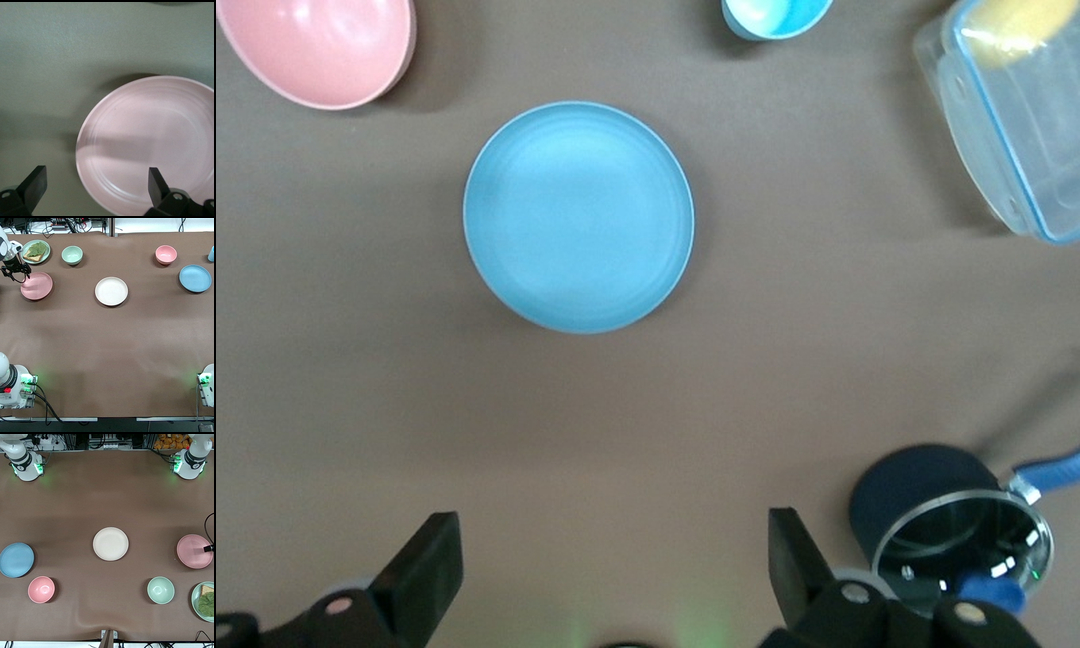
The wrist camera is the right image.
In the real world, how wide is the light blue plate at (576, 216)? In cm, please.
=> 20.0
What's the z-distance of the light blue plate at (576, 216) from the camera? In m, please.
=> 0.466
